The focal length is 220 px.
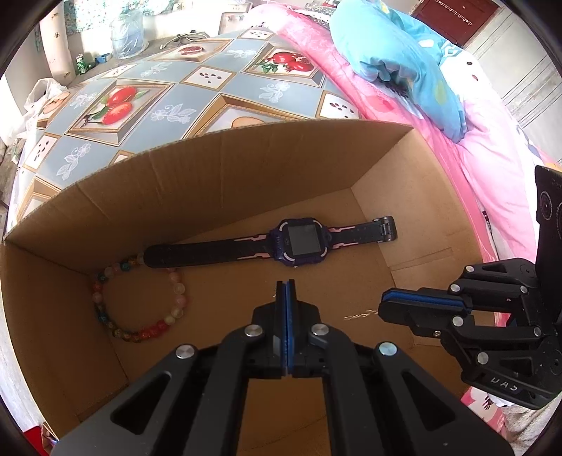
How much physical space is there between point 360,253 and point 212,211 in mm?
151

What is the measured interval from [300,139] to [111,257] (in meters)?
0.167

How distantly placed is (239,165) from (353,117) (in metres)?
0.236

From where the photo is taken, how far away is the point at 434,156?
13.4 cm

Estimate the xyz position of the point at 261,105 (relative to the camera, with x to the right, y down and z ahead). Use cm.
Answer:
(-2.7, -17.7, 25.2)

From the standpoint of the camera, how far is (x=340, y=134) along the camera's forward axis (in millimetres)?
127

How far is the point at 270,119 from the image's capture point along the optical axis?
0.246 metres

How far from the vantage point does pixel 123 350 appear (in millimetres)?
128

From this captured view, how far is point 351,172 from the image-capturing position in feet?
0.628

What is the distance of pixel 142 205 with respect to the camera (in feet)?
0.346

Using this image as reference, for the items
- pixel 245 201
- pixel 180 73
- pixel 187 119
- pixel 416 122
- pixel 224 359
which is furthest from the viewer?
pixel 416 122

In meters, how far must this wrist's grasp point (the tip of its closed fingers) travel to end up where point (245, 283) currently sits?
0.056

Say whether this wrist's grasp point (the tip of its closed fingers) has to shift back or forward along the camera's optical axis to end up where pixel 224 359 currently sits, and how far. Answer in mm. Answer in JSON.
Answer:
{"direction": "back", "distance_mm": 68}

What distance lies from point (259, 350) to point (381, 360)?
44mm

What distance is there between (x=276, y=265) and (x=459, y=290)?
0.147m

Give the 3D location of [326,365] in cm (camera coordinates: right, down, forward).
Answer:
(1.5, 4.4, 6.4)

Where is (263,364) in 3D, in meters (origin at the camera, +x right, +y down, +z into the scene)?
(-0.006, 0.045, 0.067)

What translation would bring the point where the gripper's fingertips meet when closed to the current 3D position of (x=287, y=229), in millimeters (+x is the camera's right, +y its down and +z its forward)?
(6, -41, 58)

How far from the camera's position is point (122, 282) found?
0.146 m

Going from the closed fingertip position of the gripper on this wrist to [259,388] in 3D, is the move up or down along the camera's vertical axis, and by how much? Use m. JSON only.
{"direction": "down", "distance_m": 0.097}

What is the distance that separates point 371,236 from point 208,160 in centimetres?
16.8

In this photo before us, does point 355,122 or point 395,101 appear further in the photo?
point 395,101

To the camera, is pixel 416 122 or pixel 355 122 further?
pixel 416 122

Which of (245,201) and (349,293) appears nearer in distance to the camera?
(245,201)

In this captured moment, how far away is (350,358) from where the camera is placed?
0.061 meters

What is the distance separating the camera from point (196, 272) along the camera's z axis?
0.169 metres

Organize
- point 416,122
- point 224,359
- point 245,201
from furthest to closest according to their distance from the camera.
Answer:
point 416,122
point 245,201
point 224,359
